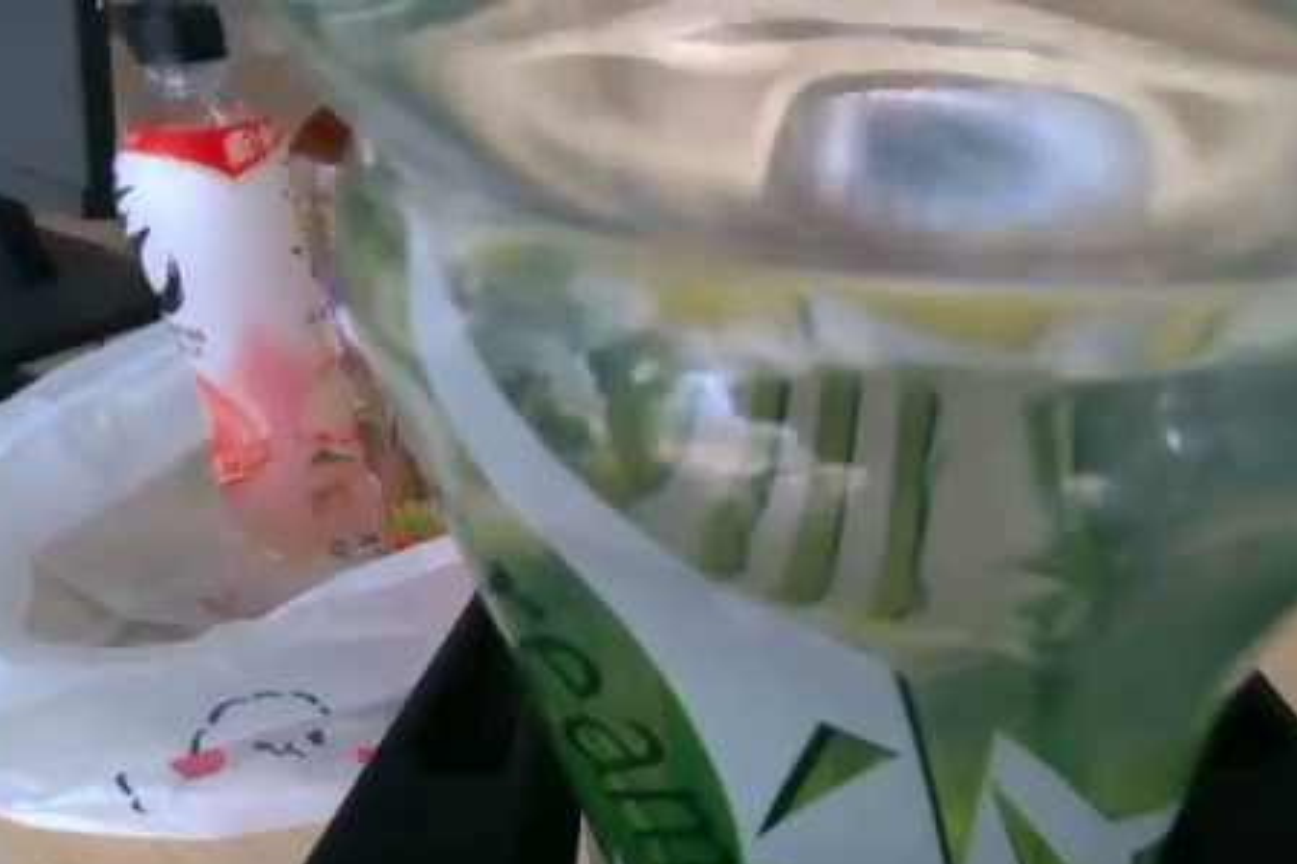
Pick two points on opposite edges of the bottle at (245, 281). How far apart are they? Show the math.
True size: about 5.2 cm
Edge pixels: (162, 304), (310, 264)
Size in the image = sqrt((310 - 162)^2 + (304 - 264)^2) = 153 px
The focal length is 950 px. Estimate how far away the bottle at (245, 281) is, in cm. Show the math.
Depth = focal length * true size / size in the image = 950 * 5.2 / 153 = 32.3 cm
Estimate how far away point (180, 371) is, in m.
0.412
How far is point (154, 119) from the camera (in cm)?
30.8
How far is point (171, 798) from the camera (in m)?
0.259
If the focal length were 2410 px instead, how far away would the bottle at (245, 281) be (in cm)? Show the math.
Depth = focal length * true size / size in the image = 2410 * 5.2 / 153 = 81.9 cm
